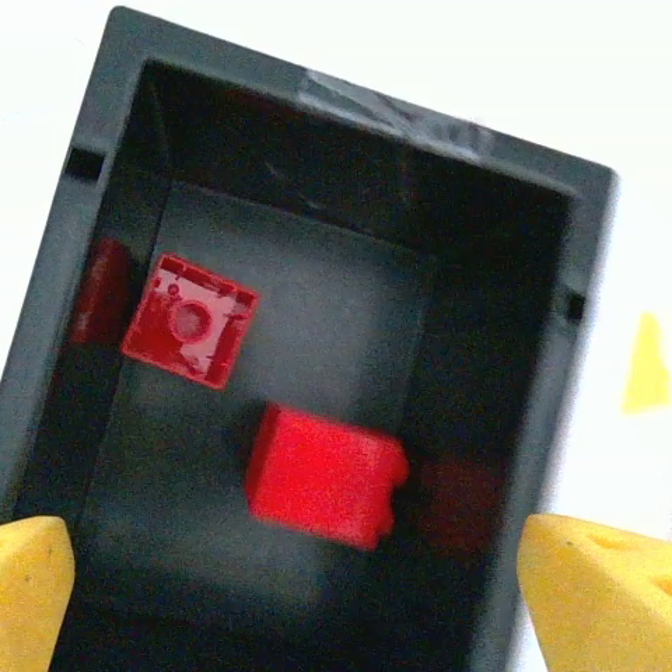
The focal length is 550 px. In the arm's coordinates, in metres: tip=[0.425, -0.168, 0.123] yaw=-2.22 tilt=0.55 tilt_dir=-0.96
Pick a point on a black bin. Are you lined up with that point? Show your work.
Black bin: pixel (39, 380)
Where the gripper would land: (249, 472)
Gap right in the image ~ -0.047 m
Gap up in the image ~ 0.029 m
Image right, in the arm's axes = (cos(yaw), sin(yaw)) = (cos(-2.22), sin(-2.22)) = (-0.605, -0.797)
Image up, in the arm's axes = (-sin(yaw), cos(yaw)) = (0.797, -0.605)
Move = gap right * image right + gap up * image up = -0.047 * (-0.605, -0.797) + 0.029 * (0.797, -0.605) = (0.052, 0.020) m
Target = tip + move = (0.425, -0.168) + (0.052, 0.020) = (0.477, -0.148) m
Length of the move = sqrt(0.052**2 + 0.020**2) = 0.056 m
Lined up (within 0.02 m)? 0.056 >= 0.02, so no
